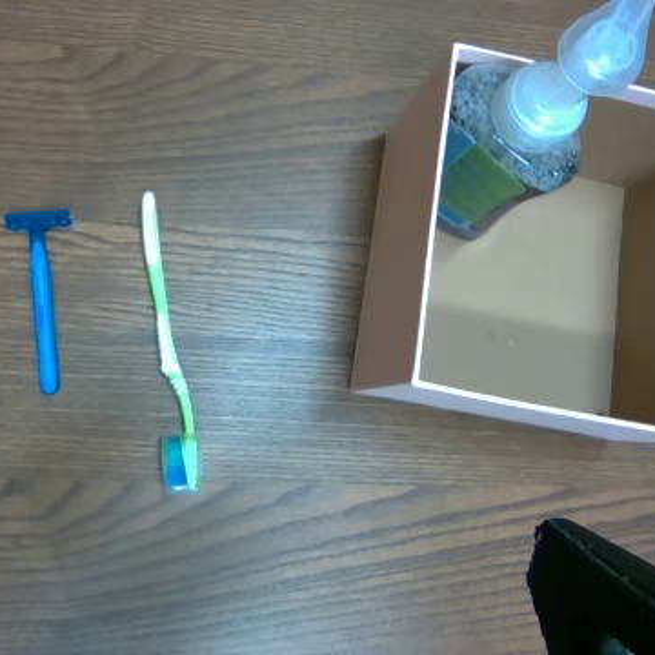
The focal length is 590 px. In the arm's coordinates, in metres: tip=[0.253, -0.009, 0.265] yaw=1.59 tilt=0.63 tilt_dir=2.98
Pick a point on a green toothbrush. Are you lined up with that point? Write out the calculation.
Green toothbrush: at (177, 446)
Spot straight below the gripper: (185, 455)
Offset right in the picture ≈ -0.005 m
Offset up in the picture ≈ 0.005 m
Picture right, in the arm's axes = (cos(yaw), sin(yaw)) = (cos(1.59), sin(1.59)) = (-0.019, 1.000)
Picture up, in the arm's axes = (-sin(yaw), cos(yaw)) = (-1.000, -0.019)
Move = offset right × picture right + offset up × picture up = -0.005 × (-0.019, 1.000) + 0.005 × (-1.000, -0.019) = (-0.005, -0.005) m
New position = tip + move = (0.253, -0.009) + (-0.005, -0.005) = (0.248, -0.014) m
Distance to move = √((-0.005)² + (-0.005)²) = 0.007 m
Lined up (within 0.02 m)? 0.007 < 0.02, so yes
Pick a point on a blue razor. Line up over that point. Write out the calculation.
Blue razor: at (31, 221)
Spot straight below the gripper: (185, 455)
Offset right in the picture ≈ -0.098 m
Offset up in the picture ≈ 0.143 m
Picture right, in the arm's axes = (cos(yaw), sin(yaw)) = (cos(1.59), sin(1.59)) = (-0.019, 1.000)
Picture up, in the arm's axes = (-sin(yaw), cos(yaw)) = (-1.000, -0.019)
Move = offset right × picture right + offset up × picture up = -0.098 × (-0.019, 1.000) + 0.143 × (-1.000, -0.019) = (-0.141, -0.101) m
New position = tip + move = (0.253, -0.009) + (-0.141, -0.101) = (0.112, -0.110) m
Distance to move = √((-0.141)² + (-0.101)²) = 0.173 m
Lined up to begin with (within 0.02 m)? 0.173 ≥ 0.02, so no
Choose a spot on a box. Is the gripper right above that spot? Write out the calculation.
Box: at (568, 324)
Spot straight below the gripper: (185, 455)
Offset right in the picture ≈ 0.265 m
Offset up in the picture ≈ 0.089 m
Picture right, in the arm's axes = (cos(yaw), sin(yaw)) = (cos(1.59), sin(1.59)) = (-0.019, 1.000)
Picture up, in the arm's axes = (-sin(yaw), cos(yaw)) = (-1.000, -0.019)
Move = offset right × picture right + offset up × picture up = 0.265 × (-0.019, 1.000) + 0.089 × (-1.000, -0.019) = (-0.094, 0.263) m
New position = tip + move = (0.253, -0.009) + (-0.094, 0.263) = (0.159, 0.254) m
Distance to move = √((-0.094)² + 0.263²) = 0.279 m
Lined up (within 0.02 m)? 0.279 ≥ 0.02, so no
